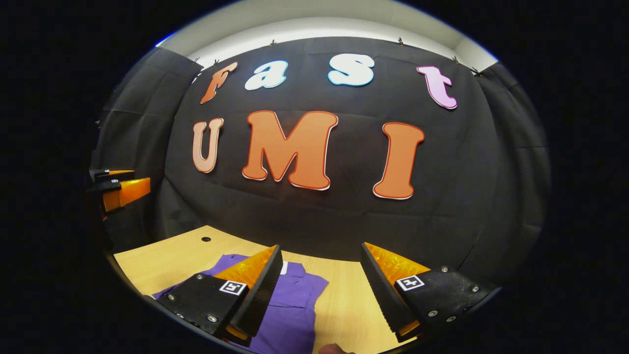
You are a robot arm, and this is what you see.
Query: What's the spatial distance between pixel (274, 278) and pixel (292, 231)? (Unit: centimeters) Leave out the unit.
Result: 54.5
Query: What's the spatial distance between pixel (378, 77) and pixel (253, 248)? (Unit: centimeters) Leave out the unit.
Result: 96.3
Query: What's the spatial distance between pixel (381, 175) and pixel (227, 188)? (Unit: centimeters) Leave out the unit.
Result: 63.6
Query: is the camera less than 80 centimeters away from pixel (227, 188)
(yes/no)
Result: Yes
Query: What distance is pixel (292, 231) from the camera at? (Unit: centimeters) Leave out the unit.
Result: 62.5
